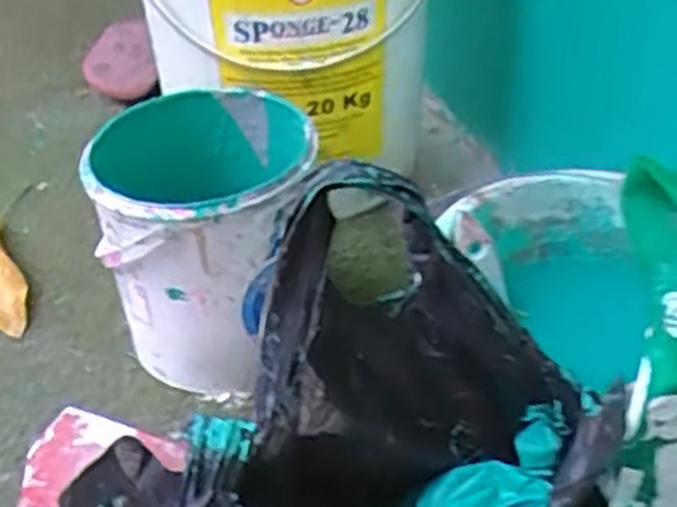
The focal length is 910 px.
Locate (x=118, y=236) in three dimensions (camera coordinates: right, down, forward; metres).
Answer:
(-0.166, -0.013, 0.682)

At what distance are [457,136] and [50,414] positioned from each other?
1.807 ft

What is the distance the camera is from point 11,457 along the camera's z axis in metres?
0.719

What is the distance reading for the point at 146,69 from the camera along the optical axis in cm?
108.9

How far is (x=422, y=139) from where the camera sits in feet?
3.547

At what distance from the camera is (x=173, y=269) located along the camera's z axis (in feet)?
2.205

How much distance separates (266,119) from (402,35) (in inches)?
8.15

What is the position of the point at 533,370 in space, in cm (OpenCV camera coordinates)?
(9.9, 5.9, 46.8)

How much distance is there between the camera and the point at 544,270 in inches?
28.80

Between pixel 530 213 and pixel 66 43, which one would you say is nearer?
pixel 530 213

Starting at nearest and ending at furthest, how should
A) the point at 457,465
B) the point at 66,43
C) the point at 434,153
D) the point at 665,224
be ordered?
the point at 665,224 < the point at 457,465 < the point at 434,153 < the point at 66,43

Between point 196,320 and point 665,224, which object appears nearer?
point 665,224

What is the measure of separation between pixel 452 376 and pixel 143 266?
10.53 inches

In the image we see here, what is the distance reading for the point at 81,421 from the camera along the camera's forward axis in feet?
2.430

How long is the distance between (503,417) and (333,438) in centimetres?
10.3

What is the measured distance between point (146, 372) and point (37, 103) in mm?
578

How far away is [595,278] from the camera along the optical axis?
72.5 cm

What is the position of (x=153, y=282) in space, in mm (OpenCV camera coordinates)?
(-141, 22, 689)

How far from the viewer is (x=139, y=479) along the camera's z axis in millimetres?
426

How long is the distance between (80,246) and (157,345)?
22.3cm

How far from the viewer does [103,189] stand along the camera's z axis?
664 mm

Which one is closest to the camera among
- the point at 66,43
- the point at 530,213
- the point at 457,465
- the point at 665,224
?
the point at 665,224

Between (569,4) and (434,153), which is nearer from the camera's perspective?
(569,4)
